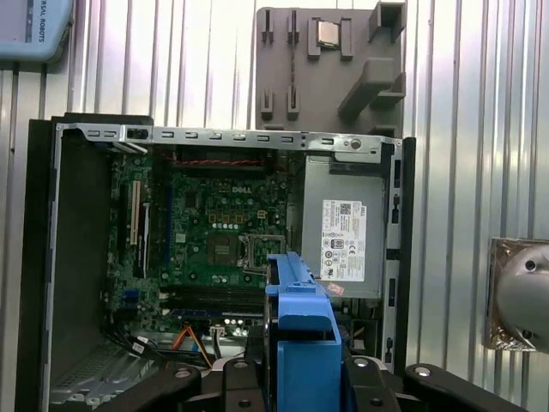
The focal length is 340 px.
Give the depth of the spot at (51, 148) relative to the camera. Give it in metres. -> 0.314 metres.
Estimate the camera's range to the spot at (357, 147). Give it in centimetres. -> 31.8 centimetres.
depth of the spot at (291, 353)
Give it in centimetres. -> 11.6 centimetres.
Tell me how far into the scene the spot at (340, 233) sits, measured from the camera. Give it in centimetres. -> 32.9 centimetres.
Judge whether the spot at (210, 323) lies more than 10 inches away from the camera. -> Yep.
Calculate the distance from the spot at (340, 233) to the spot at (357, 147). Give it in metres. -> 0.083 metres.
